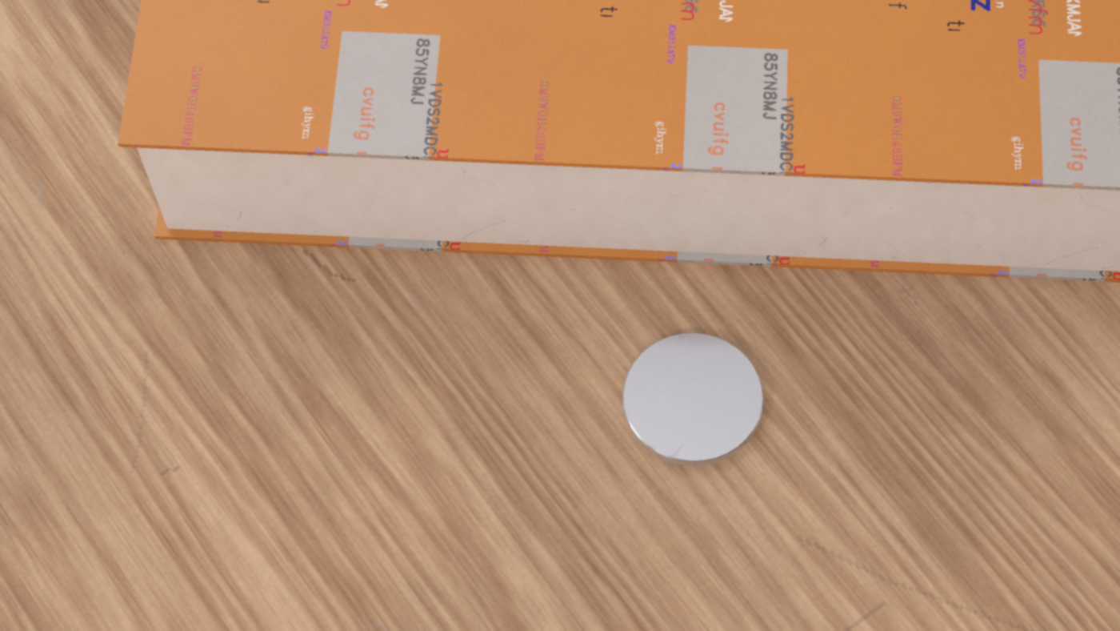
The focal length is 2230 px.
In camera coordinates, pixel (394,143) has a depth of 33.5 centimetres.
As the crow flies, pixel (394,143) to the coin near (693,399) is 6.1 centimetres.
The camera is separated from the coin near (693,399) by 34.8 centimetres.
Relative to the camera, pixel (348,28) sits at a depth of 34.4 centimetres.
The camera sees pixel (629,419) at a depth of 34.7 centimetres.
